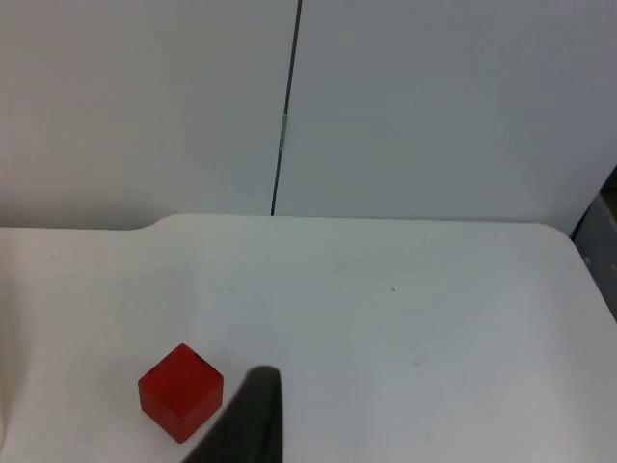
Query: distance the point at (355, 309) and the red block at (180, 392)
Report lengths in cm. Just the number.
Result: 21.7
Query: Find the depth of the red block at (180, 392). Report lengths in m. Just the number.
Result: 0.474
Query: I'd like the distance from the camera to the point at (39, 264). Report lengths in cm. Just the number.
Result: 60.4
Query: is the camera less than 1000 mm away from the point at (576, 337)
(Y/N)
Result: Y
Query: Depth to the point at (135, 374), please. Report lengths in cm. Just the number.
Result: 53.0
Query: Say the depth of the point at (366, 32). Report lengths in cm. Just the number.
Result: 52.8
